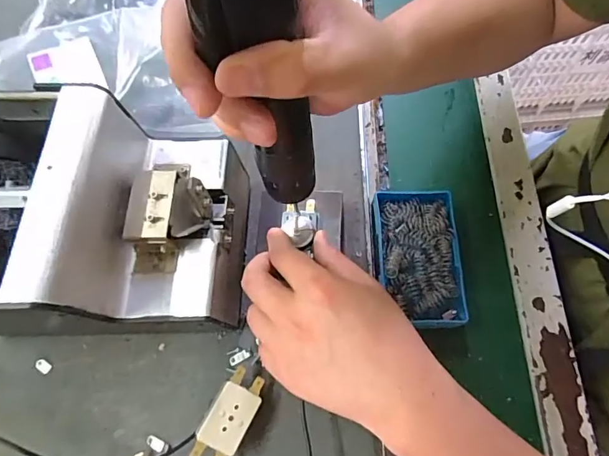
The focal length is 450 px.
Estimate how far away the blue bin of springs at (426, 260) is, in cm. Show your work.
Opposite edges: (408, 191), (426, 328)
Real size ~ 12.0 cm
Size in pixels = sqrt((426 - 408)**2 + (328 - 191)**2) = 138 px
Distance from the camera = focal length * real size / size in pixels = 450 * 12.0 / 138 = 39.1 cm
